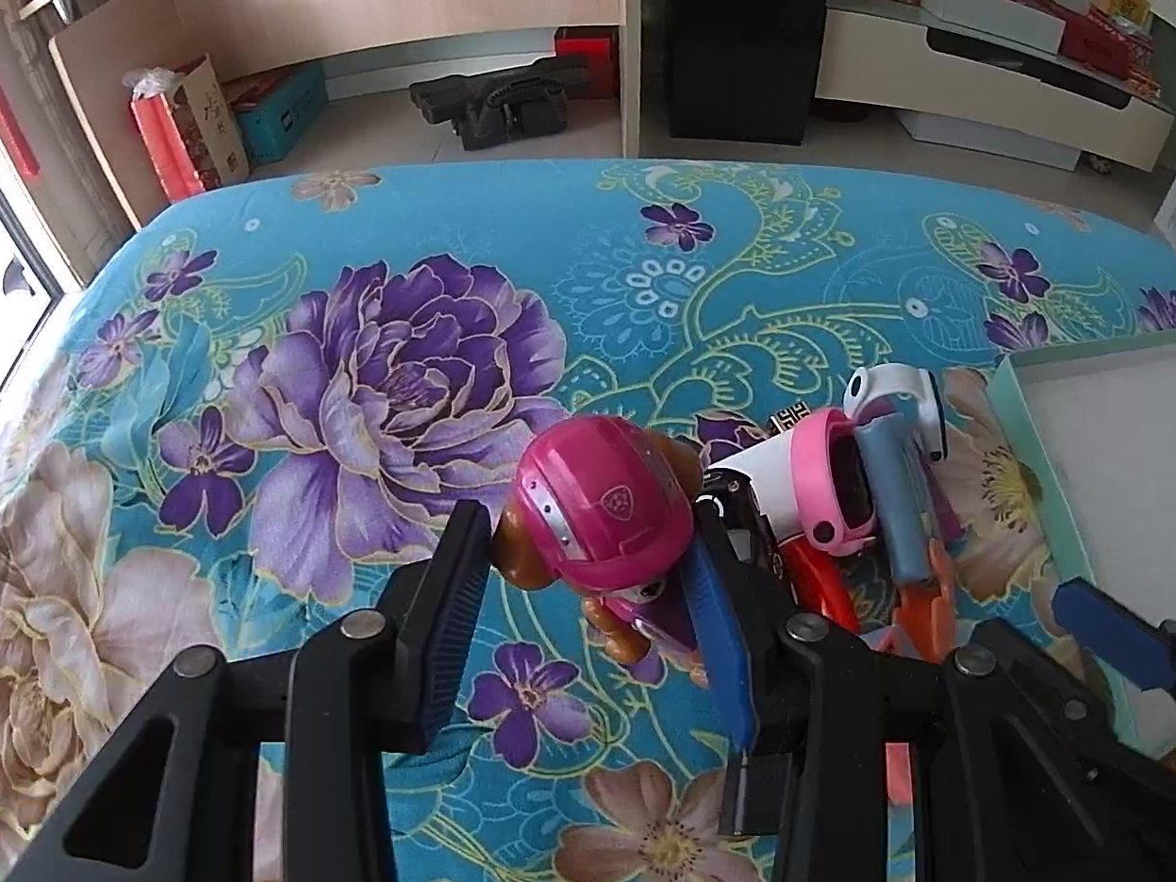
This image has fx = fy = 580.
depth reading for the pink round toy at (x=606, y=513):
10 centimeters
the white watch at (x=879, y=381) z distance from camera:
23 centimeters
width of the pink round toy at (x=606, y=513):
3 centimeters
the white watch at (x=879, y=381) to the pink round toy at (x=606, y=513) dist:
18 centimeters
